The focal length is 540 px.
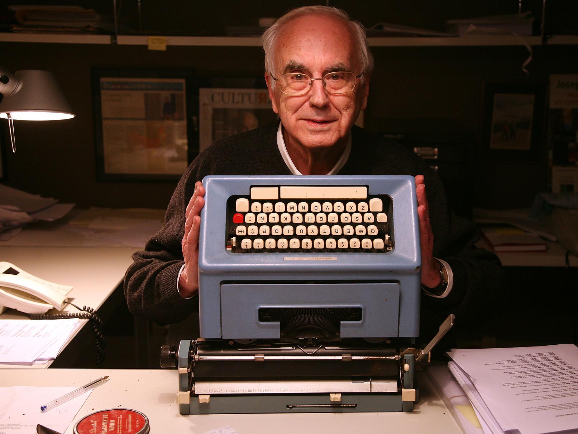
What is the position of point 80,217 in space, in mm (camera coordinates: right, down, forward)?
(-895, 2, 2376)

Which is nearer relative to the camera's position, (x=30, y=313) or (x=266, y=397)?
(x=266, y=397)

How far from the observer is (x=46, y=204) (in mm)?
2318

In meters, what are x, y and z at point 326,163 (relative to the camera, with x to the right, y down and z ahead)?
(0.10, -0.14, 1.47)

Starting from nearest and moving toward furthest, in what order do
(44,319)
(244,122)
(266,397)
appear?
(266,397) < (44,319) < (244,122)

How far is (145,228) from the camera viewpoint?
2.19 m

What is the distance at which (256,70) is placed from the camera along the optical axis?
7.82 ft

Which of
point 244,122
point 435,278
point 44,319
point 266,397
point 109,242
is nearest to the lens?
point 266,397

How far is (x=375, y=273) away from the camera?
3.01 ft

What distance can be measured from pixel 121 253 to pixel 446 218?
1.13 meters

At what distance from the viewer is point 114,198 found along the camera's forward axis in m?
2.55

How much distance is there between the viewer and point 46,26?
6.69 ft

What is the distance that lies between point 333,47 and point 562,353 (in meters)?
0.84

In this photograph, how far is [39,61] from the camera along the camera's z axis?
2.44 m

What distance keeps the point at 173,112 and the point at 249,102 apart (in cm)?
34

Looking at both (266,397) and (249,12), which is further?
(249,12)

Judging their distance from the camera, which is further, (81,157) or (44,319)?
(81,157)

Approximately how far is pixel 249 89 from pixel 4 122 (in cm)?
111

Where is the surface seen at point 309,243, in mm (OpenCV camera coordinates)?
(37, 47, 957)

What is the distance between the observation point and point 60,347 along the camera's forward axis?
1.21 metres

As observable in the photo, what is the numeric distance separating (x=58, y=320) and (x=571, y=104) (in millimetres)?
2138

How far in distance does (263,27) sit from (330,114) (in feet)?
2.74

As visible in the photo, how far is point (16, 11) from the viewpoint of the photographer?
2043mm
